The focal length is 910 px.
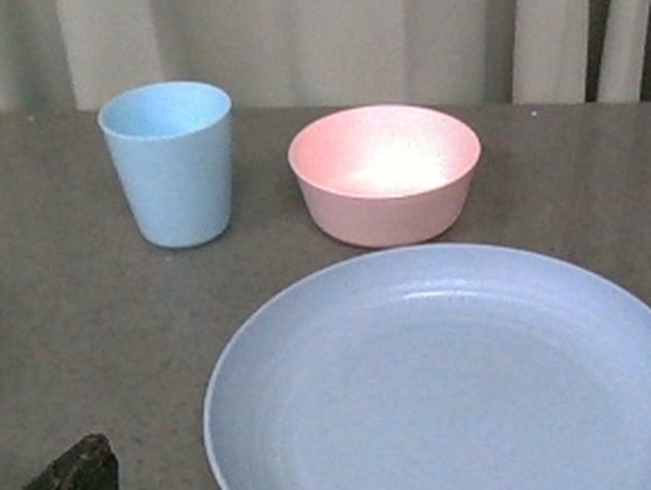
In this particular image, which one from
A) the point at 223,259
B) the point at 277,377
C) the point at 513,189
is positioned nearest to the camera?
the point at 277,377

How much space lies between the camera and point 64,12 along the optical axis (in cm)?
69.7

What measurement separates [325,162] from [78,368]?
20.9cm

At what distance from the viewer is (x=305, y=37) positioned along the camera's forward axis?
2.313 ft

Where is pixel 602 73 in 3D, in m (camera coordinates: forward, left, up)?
(0.697, -0.218, 0.135)

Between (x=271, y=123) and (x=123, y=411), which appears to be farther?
(x=271, y=123)

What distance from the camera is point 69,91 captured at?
2.516 ft

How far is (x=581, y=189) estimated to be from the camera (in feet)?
1.938

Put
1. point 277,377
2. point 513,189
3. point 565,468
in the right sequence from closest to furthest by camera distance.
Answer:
point 565,468 → point 277,377 → point 513,189

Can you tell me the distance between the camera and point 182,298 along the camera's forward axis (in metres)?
0.519

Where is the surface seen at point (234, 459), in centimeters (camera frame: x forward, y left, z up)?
(38.3, 3.7, -9.0)

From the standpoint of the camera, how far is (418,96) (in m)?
0.720

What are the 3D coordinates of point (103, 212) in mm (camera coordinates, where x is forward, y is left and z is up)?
(603, 143, 21)

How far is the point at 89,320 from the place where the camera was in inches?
20.03

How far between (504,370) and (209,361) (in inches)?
5.92

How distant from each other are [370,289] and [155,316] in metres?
0.121

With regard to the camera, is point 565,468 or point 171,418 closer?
point 565,468

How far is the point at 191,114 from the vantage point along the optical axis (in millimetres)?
571

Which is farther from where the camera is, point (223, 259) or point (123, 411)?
point (223, 259)

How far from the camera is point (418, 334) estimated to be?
462 mm

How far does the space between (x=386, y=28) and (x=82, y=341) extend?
13.10 inches

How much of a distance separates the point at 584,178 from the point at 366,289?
0.208 m
